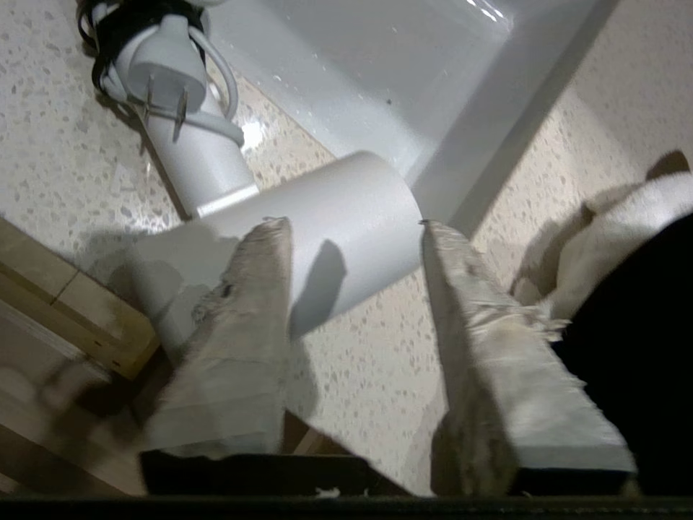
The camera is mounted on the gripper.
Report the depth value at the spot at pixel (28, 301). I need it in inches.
34.7 inches.
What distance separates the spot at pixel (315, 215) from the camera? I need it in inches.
8.0 inches.
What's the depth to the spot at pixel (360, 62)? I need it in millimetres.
430 millimetres.
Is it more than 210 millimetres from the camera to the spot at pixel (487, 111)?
Yes.
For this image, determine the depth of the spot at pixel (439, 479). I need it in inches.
11.3 inches.
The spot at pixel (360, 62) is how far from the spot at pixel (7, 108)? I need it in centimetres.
30.5 centimetres.
